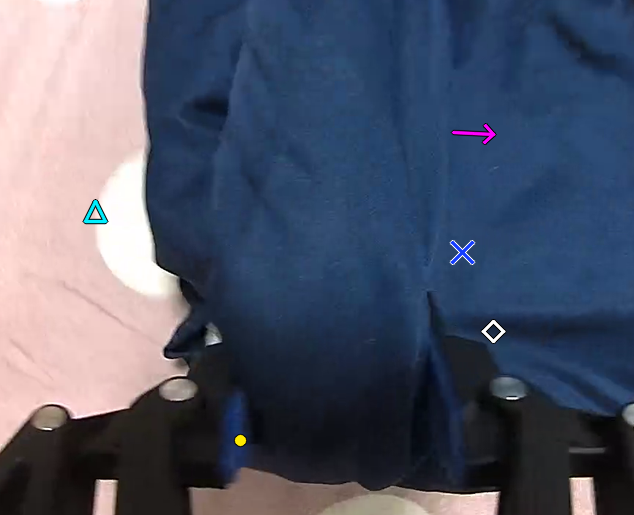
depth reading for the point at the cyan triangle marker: 7 inches
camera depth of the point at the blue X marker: 6 inches
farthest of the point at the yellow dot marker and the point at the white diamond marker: The point at the white diamond marker
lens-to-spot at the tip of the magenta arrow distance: 7 inches
